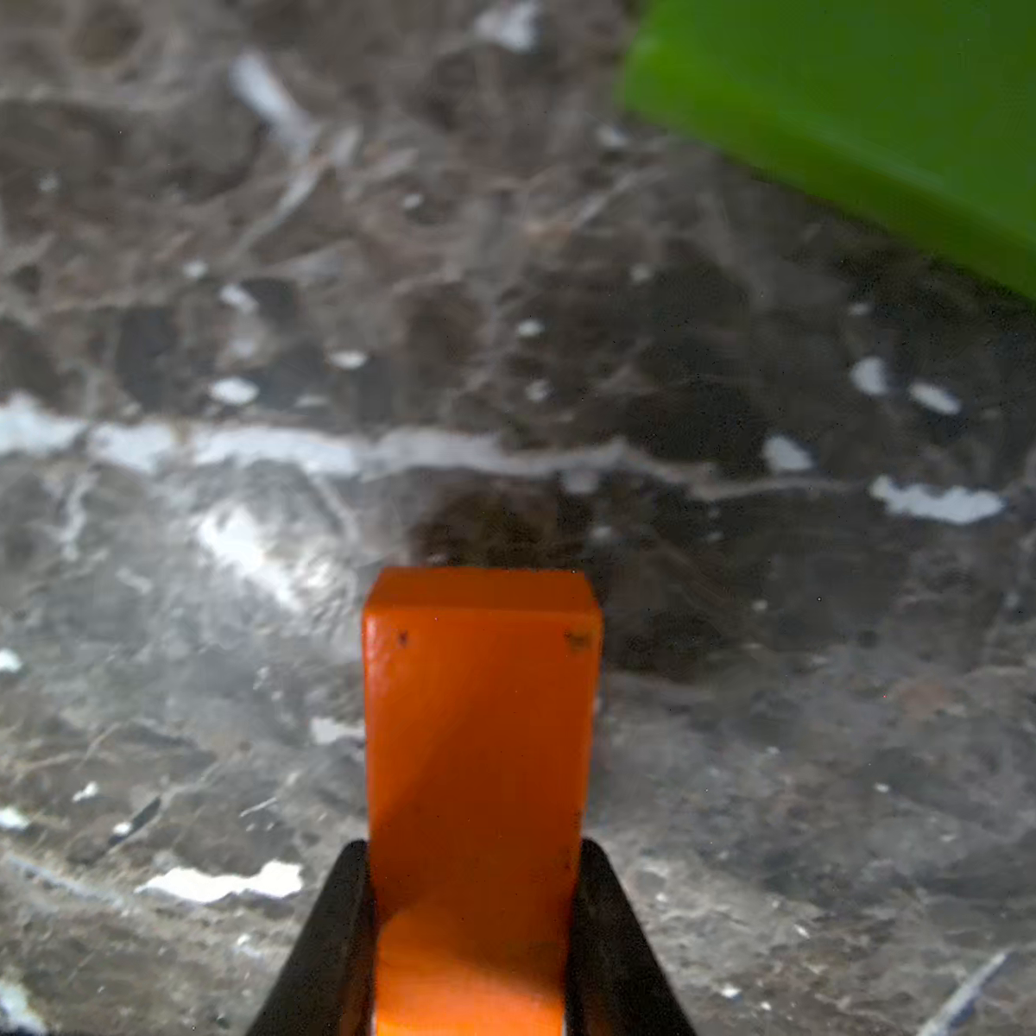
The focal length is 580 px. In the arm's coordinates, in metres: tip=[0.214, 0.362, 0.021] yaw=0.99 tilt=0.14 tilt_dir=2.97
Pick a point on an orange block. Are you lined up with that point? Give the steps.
Orange block: at (479, 762)
Going straight down, the gripper lands at: (469, 860)
Gap right in the picture ≈ 0.001 m
Gap up in the picture ≈ 0.029 m
Picture right, in the arm's axes = (cos(yaw), sin(yaw)) = (cos(0.99), sin(0.99)) = (0.549, 0.836)
Picture up, in the arm's axes = (-sin(yaw), cos(yaw)) = (-0.836, 0.549)
Move = gap right · picture right + gap up · picture up = 0.001 · (0.549, 0.836) + 0.029 · (-0.836, 0.549) = (-0.024, 0.017) m
Target = tip + move = (0.214, 0.362) + (-0.024, 0.017) = (0.190, 0.379) m
Distance to move = √((-0.024)² + 0.017²) = 0.029 m
Lined up (within 0.02 m)? 0.029 ≥ 0.02, so no
